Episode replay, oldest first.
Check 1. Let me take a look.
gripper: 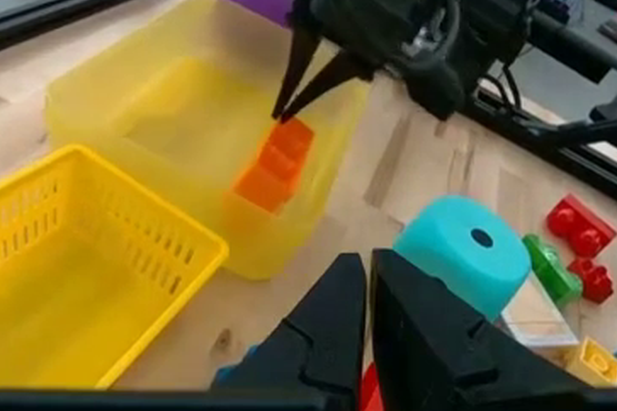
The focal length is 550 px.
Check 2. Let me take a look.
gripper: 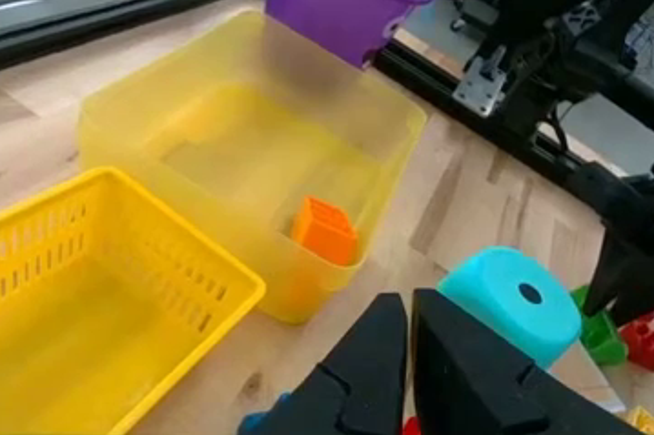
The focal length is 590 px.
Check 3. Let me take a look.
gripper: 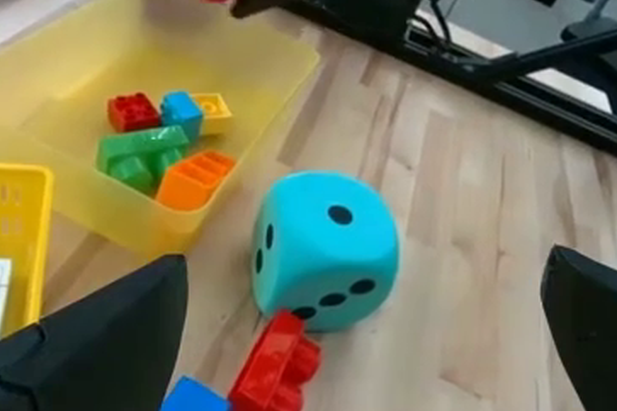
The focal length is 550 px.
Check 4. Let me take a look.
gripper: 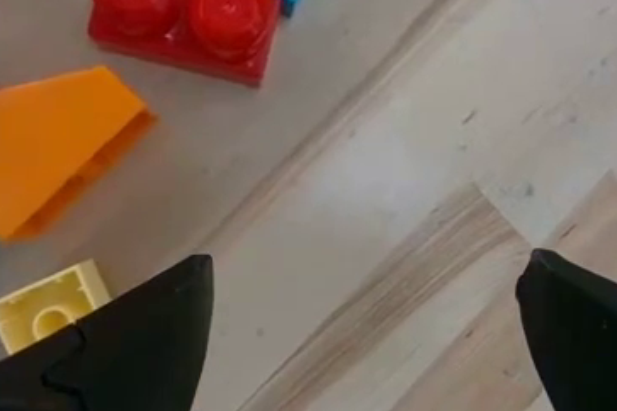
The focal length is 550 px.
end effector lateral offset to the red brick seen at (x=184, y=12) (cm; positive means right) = -5.4
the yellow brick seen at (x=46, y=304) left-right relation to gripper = left
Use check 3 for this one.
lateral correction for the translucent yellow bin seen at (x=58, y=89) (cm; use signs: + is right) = -22.9
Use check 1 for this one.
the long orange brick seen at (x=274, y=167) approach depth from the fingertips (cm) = 27.2
